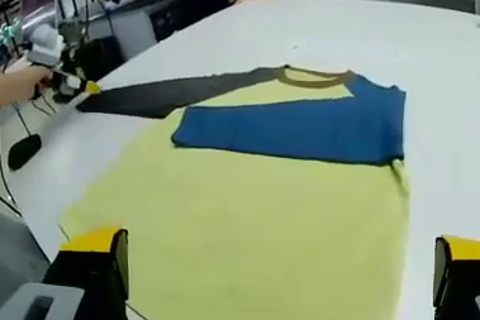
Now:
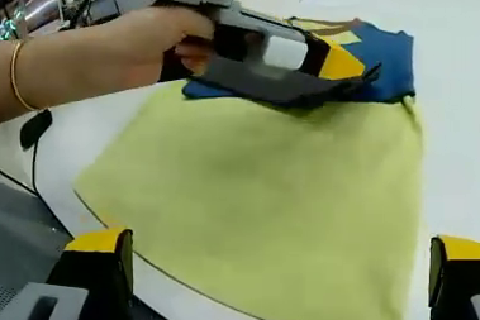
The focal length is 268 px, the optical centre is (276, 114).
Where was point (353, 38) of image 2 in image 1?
[345, 92]
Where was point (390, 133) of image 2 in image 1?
[376, 196]
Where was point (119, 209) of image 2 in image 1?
hidden
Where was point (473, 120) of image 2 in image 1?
[460, 179]
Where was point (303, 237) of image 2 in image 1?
[283, 295]
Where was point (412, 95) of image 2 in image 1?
[401, 158]
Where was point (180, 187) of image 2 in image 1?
[163, 235]
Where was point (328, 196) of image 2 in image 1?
[310, 257]
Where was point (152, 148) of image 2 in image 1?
[137, 191]
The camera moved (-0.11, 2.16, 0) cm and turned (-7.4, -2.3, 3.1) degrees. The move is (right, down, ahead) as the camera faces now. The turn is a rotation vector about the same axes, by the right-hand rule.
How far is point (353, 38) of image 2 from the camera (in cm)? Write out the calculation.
Match in image 1: (345, 92)
Lens distortion: too large to triangulate
Depth ~ 38.2 cm
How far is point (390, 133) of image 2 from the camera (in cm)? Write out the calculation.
Match in image 1: (376, 196)
Lens distortion: too large to triangulate
Depth ~ 24.2 cm
